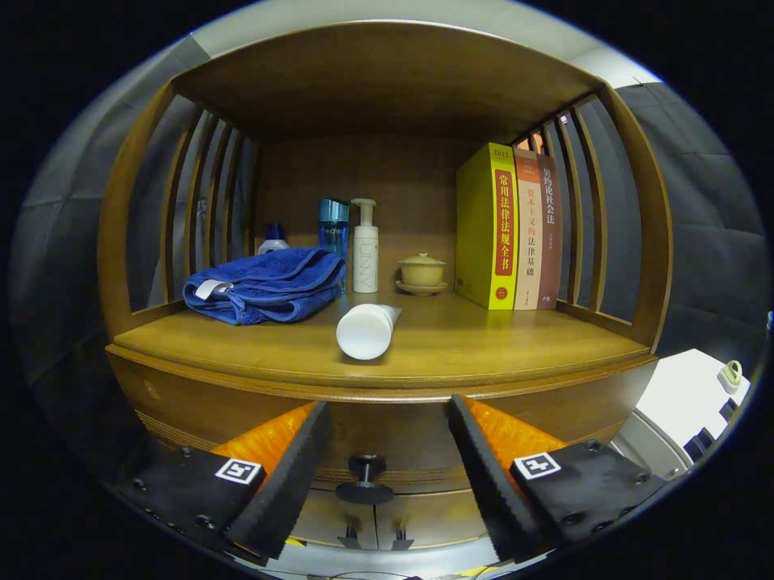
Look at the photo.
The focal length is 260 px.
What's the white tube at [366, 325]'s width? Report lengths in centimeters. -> 3.9 cm
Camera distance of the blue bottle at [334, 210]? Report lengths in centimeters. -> 46.0 cm
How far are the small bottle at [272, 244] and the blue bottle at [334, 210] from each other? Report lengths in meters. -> 0.152 m
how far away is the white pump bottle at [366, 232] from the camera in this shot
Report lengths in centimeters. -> 49.5 cm
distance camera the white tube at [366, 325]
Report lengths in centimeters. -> 18.9 cm
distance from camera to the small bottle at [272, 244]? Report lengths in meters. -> 0.492 m
